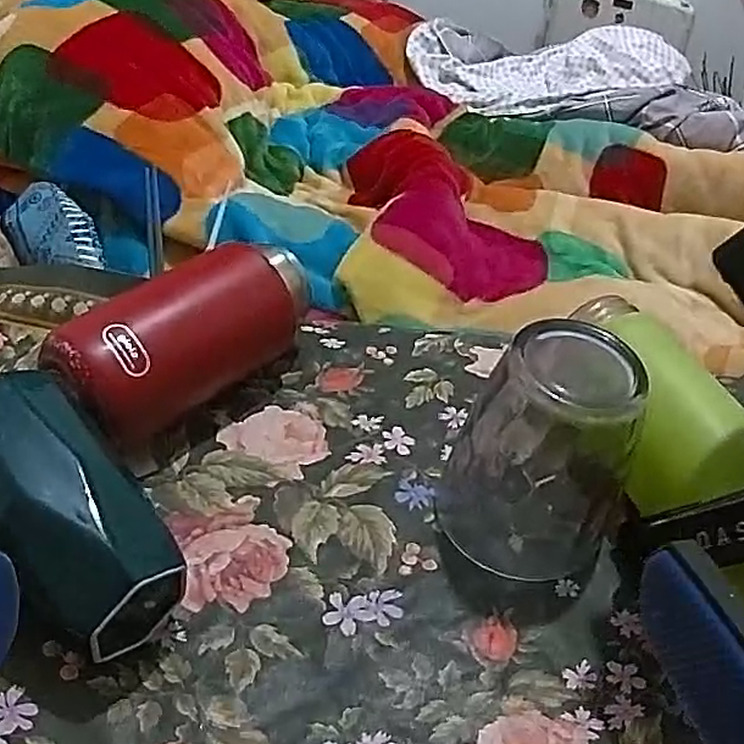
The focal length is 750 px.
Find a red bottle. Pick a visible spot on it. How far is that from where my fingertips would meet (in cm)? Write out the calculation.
Where the fingertips would meet: pixel (327, 531), depth ≈ 13.1 cm
Red bottle: pixel (189, 334), depth ≈ 30.9 cm
Ahead = object depth - fingertip depth = 30.9 - 13.1 = 17.8 cm
Right of the fingertips ≈ -5.8 cm
Down from the fingertips ≈ -3.5 cm
Distance = sqrt(ahead^2 + right^2 + down^2) = sqrt(17.8^2 + (-5.8)^2 + (-3.5)^2) = 19.0 cm
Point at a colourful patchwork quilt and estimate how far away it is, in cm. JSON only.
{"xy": [283, 125], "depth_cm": 83.6}
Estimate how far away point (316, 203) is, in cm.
72.3
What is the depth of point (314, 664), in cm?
24.7
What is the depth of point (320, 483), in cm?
31.6
